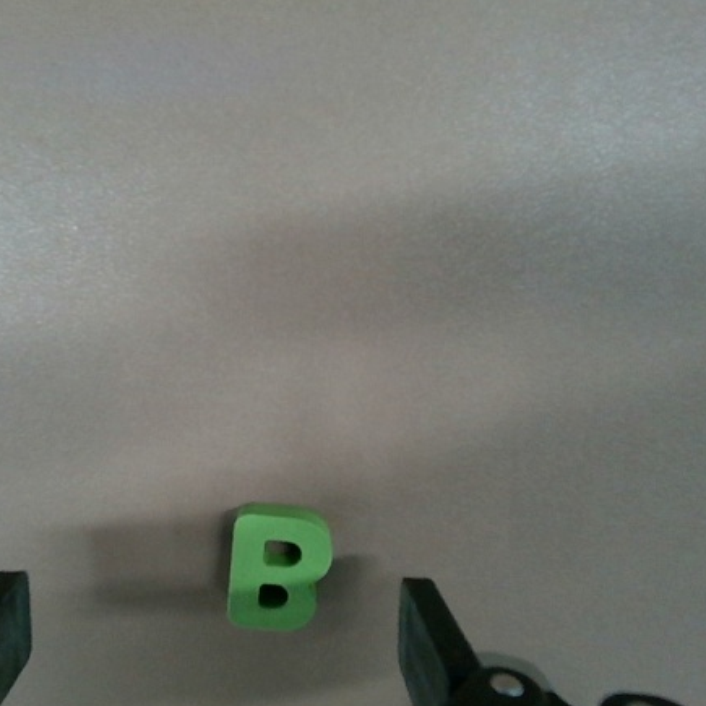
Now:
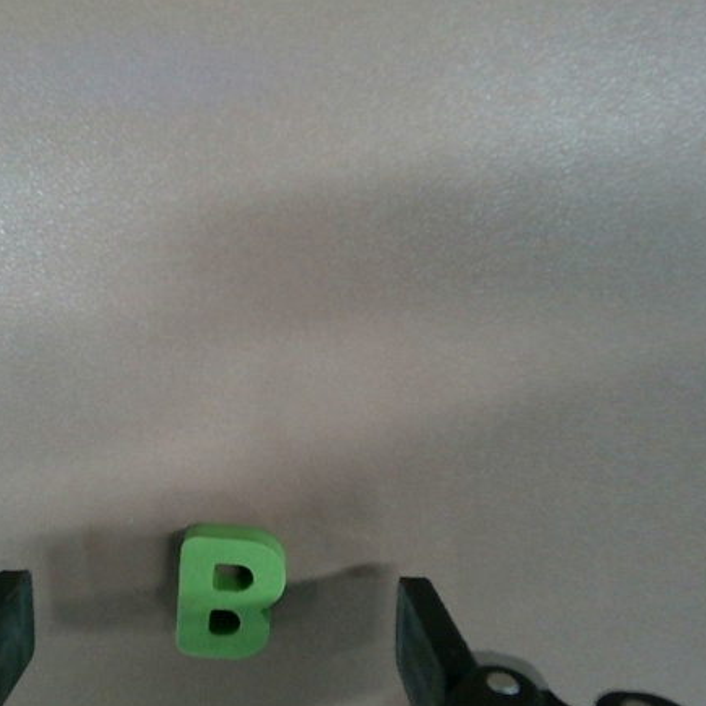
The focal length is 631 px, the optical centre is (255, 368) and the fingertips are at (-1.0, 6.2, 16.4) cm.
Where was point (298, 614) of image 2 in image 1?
[340, 592]
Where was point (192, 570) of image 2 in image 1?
[244, 546]
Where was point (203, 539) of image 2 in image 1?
[255, 517]
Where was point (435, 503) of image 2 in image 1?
[465, 499]
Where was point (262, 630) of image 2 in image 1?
[308, 604]
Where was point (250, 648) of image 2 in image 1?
[298, 621]
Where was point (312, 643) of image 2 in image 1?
[354, 618]
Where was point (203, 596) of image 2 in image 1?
[254, 571]
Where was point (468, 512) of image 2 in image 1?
[495, 508]
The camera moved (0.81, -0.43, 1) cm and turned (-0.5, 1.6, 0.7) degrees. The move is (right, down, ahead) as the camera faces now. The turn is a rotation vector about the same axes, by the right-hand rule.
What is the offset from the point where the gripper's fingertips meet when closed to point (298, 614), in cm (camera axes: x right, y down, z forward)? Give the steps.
Match in image 1: (340, 592)
Lens distortion: small
With the camera's turn undone = (340, 592) rotated by (0.5, -1.6, -0.7) degrees = (325, 584)
Parallax in y = 584 - 614 = -30 px
Pixels from centre = 584 - 368 = 216 px
Depth = (focal length · move down - pixels from centre · move ahead) / parallax = (631 · (-0.43) - 216 · 1) / (-30) = (-271.33 - 216) / (-30) = -487.33 / (-30) = 16.2 cm
Right of the camera = (x - centre x) · depth / focal length = (298 - 255) · 16.2 / 631 = 1.1 cm
Down from the camera = (y - centre y) · depth / focal length = (614 - 368) · 16.2 / 631 = 6.3 cm
From the fingertips = (right, down, depth) - fingertips = (1.1, 6.3, 16.2) - (-1.0, 6.2, 16.4) = (2.1, 0.1, -0.2) cm
Between the fingers? maybe
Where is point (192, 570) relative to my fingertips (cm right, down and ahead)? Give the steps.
Match in image 1: (244, 546)
Lens distortion: small
With the camera's turn undone = (244, 546) rotated by (0.5, -1.6, -0.7) degrees = (229, 540)
Parallax in x = 229 - 192 = 37 px
Pixels from centre = 229 - 255 = -26 px
Depth = (focal length · move right - pixels from centre · move ahead) / parallax = (631 · 0.81 - (-26) · 1) / 37 = (511.11 - (-26)) / 37 = 537.11 / 37 = 14.5 cm
Right of the camera = (x - centre x) · depth / focal length = (192 - 255) · 14.5 / 631 = -1.4 cm
Down from the camera = (y - centre y) · depth / focal length = (570 - 368) · 14.5 / 631 = 4.6 cm
From the fingertips = (right, down, depth) - fingertips = (-1.4, 4.6, 14.5) - (-1.0, 6.2, 16.4) = (-0.4, -1.6, -1.9) cm
Between the fingers? maybe
